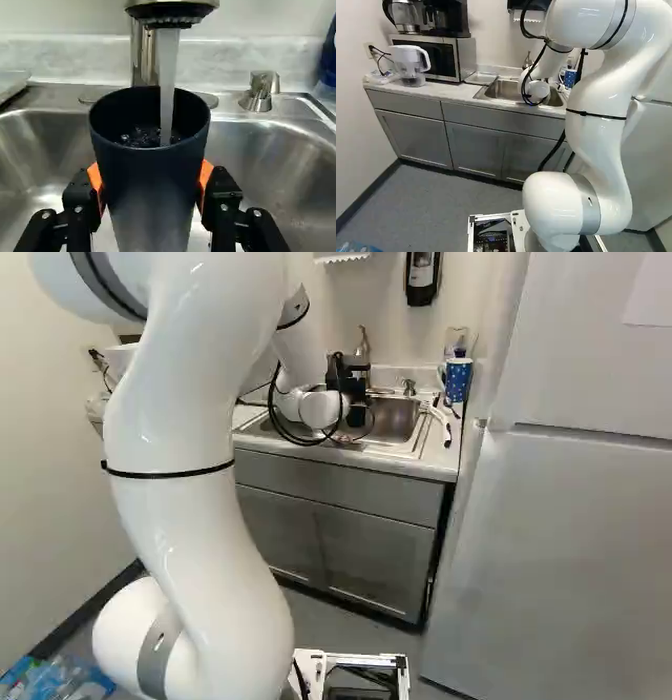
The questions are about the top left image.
In this image, the depth of the spot at <136, 63> is roughly 0.302 m.
In this image, the depth of the sink located at <271, 174> is roughly 0.344 m.
In this image, the depth of the spot at <78, 156> is roughly 0.361 m.
